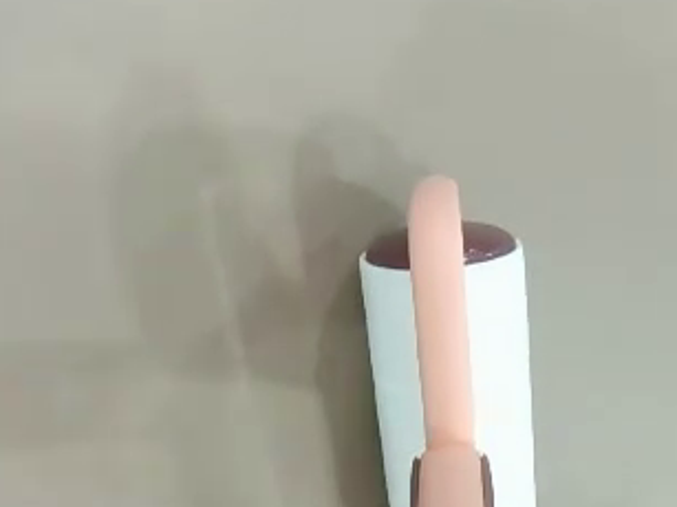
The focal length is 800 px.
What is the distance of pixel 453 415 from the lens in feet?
0.533

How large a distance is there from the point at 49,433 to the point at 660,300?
0.778ft

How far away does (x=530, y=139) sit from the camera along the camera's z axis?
0.263 meters

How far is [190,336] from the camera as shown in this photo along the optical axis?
20.9 centimetres

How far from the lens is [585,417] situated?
0.291 meters

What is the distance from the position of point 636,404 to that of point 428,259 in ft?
0.608

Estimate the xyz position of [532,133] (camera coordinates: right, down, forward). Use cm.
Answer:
(6.4, -4.2, 26.4)

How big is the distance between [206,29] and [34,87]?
47 millimetres

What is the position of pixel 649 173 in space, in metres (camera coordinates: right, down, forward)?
(0.120, -0.034, 0.297)

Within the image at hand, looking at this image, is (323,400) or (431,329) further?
(323,400)

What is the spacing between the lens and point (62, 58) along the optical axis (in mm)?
186

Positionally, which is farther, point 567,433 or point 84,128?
point 567,433

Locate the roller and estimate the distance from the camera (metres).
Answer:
(446,367), 0.164 metres

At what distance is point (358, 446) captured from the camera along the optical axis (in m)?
0.239

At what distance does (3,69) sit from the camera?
178 millimetres

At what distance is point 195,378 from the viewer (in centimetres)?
21.1

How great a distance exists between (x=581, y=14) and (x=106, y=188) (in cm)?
17.6

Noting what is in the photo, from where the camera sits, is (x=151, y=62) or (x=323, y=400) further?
(x=323, y=400)
